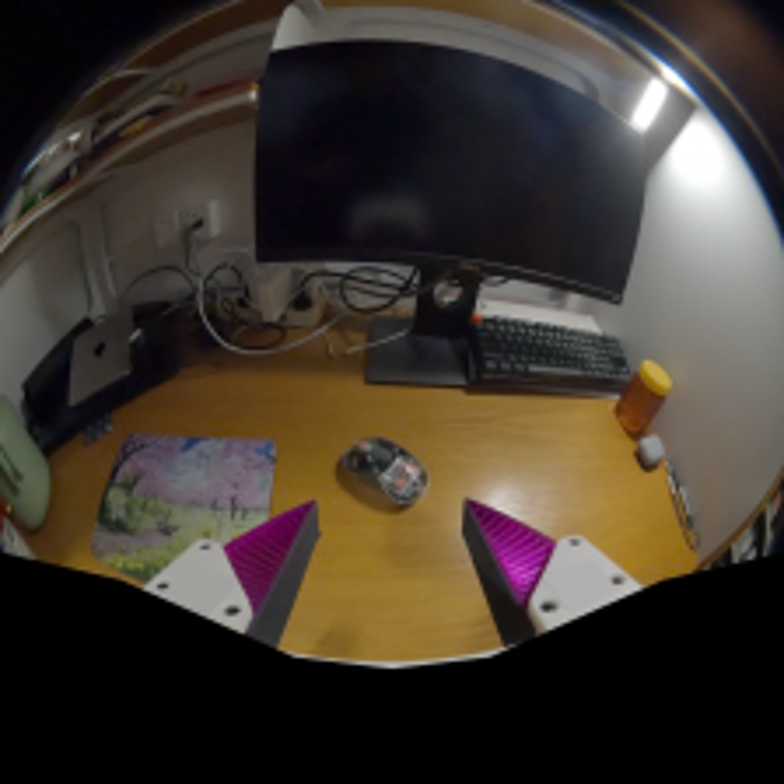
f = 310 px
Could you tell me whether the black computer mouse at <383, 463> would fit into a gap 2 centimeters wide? No.
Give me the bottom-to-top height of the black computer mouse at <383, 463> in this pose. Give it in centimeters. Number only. 3.4
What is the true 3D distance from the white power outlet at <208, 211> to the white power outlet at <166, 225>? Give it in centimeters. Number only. 12.5
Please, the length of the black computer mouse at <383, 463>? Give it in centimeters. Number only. 8.5
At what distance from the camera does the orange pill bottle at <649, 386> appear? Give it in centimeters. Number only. 36.9
